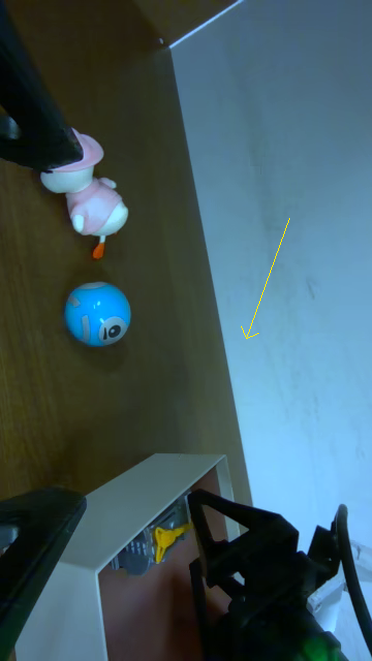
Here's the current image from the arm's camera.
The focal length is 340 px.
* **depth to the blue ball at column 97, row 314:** 0.286 m
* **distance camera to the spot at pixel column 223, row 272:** 0.625 m
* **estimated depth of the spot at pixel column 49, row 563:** 0.070 m
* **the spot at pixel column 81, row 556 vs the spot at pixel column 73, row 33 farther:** the spot at pixel column 73, row 33
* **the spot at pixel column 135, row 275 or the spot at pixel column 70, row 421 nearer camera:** the spot at pixel column 70, row 421
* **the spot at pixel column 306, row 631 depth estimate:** 0.201 m
